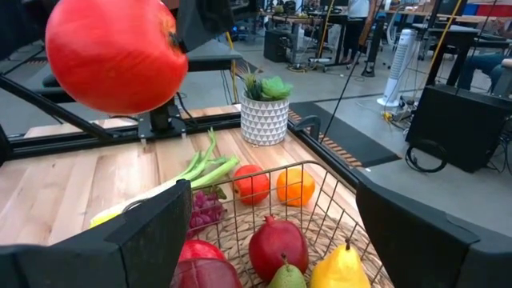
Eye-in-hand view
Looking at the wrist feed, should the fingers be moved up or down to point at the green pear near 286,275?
down
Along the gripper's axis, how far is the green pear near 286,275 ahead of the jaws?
~0.109 m
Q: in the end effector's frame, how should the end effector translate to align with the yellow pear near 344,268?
right by 0.091 m / down by 0.177 m
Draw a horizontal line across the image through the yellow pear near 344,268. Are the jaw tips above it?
yes
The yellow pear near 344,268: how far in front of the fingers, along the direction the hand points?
~0.129 m
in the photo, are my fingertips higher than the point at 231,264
yes
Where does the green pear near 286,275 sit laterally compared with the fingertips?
right by 0.022 m
